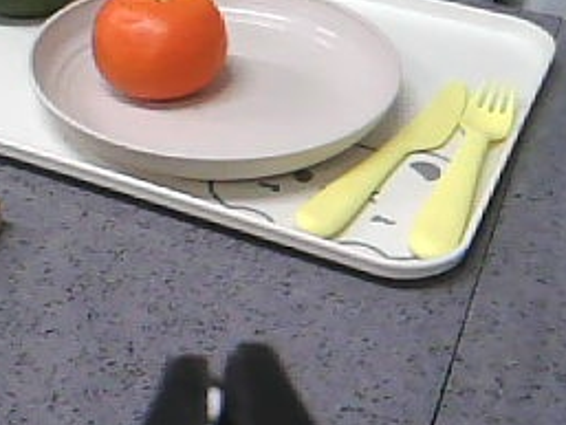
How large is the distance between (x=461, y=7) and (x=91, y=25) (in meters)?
0.230

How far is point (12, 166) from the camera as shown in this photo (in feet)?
1.724

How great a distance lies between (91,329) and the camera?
439 millimetres

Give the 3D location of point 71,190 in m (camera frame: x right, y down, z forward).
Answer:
(-0.101, -0.010, 0.515)

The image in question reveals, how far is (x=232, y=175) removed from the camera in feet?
1.667

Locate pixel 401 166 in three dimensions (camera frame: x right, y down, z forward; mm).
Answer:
(59, -23, 544)

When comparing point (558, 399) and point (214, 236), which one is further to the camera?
point (214, 236)

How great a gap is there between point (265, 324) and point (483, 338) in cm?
8.9

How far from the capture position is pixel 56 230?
0.489 metres

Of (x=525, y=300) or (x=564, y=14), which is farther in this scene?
(x=564, y=14)

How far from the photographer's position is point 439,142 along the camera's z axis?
562 millimetres

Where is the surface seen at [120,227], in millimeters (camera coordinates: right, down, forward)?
(-75, 7, 494)

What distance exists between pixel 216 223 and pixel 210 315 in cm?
6.2

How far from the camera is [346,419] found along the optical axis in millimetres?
414

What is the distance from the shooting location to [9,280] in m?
0.459

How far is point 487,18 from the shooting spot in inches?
26.37

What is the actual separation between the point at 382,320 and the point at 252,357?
34.9 cm

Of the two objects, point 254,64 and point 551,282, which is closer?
point 551,282

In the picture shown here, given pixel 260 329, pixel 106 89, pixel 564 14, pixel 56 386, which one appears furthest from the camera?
pixel 564 14

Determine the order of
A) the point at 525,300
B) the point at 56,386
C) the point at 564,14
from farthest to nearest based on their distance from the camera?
the point at 564,14 → the point at 525,300 → the point at 56,386

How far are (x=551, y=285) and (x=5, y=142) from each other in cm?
26.2

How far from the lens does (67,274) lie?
18.28 inches

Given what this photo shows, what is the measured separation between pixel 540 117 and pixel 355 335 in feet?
0.698
